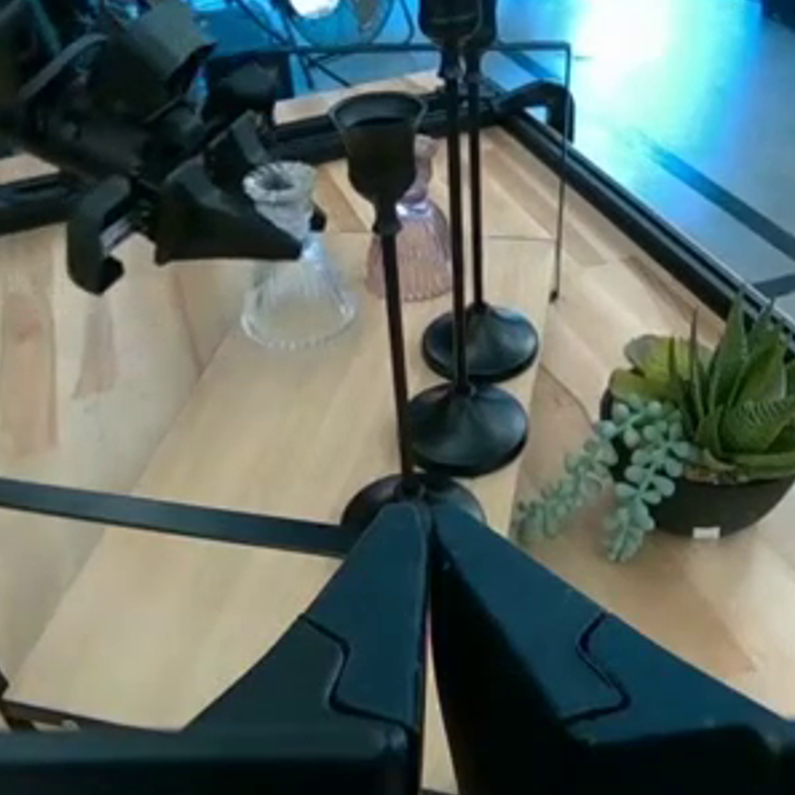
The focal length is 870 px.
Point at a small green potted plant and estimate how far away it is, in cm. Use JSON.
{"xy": [726, 413], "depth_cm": 39.3}
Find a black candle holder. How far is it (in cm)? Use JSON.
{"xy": [376, 119], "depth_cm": 36.0}
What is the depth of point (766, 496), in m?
0.41
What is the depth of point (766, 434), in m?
0.38
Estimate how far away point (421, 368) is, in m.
0.52
